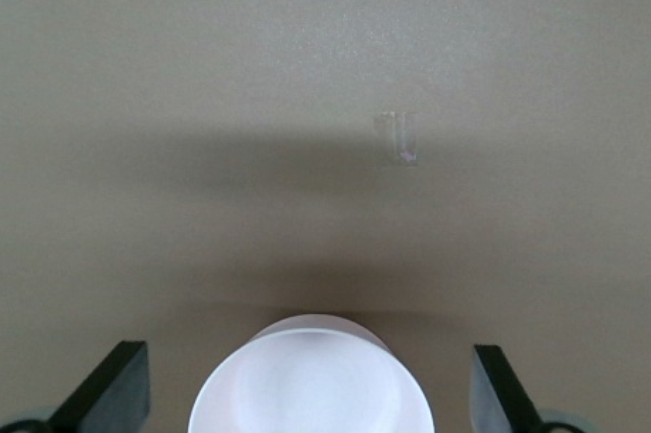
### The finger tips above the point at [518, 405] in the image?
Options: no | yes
yes

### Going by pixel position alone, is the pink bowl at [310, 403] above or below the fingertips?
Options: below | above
below

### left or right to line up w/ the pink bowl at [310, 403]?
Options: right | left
left

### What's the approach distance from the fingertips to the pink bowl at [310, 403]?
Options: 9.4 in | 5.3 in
5.3 in

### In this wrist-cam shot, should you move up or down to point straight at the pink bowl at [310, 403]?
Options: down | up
down

